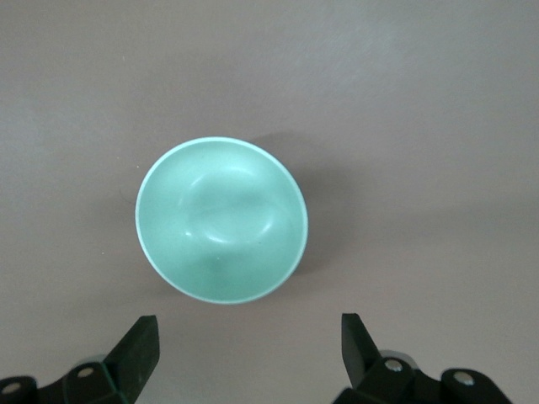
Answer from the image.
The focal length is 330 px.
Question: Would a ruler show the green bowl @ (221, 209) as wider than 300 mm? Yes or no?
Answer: No

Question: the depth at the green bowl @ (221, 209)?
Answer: 287 mm

